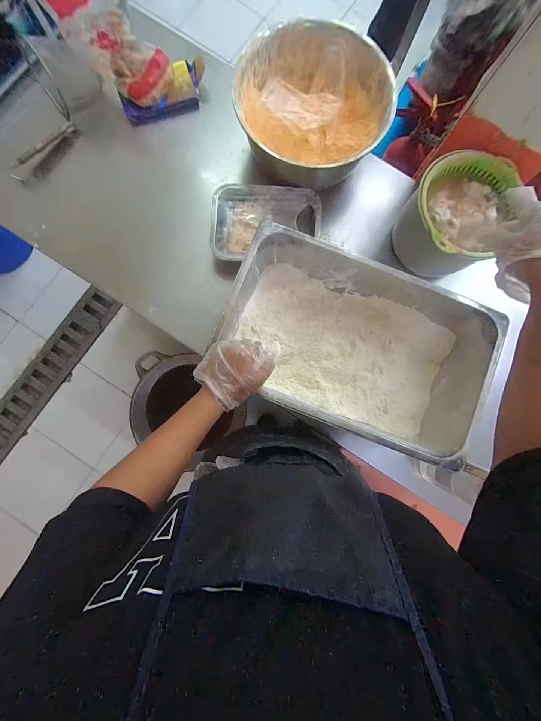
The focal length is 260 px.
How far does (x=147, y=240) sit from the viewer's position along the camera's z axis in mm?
1051

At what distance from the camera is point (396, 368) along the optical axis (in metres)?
0.64

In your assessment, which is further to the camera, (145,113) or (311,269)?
(145,113)

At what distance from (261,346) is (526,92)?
0.66 metres

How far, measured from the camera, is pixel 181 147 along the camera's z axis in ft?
2.80

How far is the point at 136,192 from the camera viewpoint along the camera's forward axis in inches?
36.09

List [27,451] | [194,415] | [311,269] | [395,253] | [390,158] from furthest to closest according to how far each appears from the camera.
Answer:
[27,451], [390,158], [395,253], [311,269], [194,415]

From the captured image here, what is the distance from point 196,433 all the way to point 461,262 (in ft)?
2.19

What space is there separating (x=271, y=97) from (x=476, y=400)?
80.8 centimetres

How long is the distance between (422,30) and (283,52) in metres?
1.33

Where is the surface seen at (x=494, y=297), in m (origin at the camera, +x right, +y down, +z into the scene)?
(0.472, -0.133, 0.551)

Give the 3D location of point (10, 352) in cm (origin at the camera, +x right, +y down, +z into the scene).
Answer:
(-145.6, -4.3, 146.3)

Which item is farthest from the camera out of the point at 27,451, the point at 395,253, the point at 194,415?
the point at 27,451

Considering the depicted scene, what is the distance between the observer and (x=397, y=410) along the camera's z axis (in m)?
0.63

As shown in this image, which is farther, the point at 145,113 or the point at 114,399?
the point at 114,399

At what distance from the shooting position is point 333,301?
64.1 centimetres

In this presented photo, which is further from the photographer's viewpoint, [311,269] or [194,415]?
[311,269]

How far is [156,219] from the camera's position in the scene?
1.02 meters

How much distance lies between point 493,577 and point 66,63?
47.59 inches

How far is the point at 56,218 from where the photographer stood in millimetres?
851

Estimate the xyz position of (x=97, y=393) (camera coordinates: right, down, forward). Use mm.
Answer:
(-1017, 193, 1538)

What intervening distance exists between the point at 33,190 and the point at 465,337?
122.7 cm

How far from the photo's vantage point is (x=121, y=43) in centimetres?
59.9
